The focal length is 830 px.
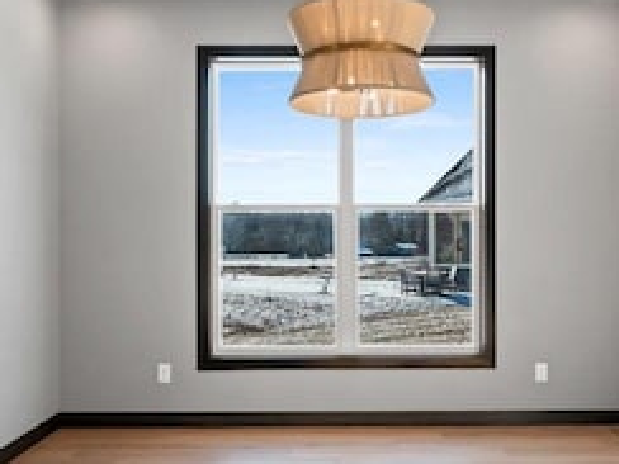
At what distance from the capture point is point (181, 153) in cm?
520

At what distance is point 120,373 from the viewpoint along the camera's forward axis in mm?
5196

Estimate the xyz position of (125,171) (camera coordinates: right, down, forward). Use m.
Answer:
(-1.13, -0.37, 5.20)

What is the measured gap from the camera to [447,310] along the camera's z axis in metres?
5.32

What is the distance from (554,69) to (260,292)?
92.0 inches

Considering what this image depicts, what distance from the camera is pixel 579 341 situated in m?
5.11

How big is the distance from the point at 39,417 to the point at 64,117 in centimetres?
181

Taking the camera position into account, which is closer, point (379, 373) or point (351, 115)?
point (351, 115)

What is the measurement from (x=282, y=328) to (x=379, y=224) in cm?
92

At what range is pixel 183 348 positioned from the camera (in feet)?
17.0

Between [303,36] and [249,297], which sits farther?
[249,297]

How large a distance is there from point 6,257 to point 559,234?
3230 mm

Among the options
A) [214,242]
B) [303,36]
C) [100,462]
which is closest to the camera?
[303,36]

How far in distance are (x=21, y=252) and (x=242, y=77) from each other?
5.78 feet

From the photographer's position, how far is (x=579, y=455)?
4.40 m

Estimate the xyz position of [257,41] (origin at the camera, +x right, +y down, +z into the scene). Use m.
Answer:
(-0.32, -1.18, 5.21)

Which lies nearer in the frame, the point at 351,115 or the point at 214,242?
the point at 351,115

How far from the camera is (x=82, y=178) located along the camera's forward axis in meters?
5.20

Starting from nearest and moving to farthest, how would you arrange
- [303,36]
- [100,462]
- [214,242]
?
[303,36] → [100,462] → [214,242]

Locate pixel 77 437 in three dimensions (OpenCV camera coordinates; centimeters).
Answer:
(-137, 123, 498)

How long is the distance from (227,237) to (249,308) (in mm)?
480

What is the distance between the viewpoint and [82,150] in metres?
5.20

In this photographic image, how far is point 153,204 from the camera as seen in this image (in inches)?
205
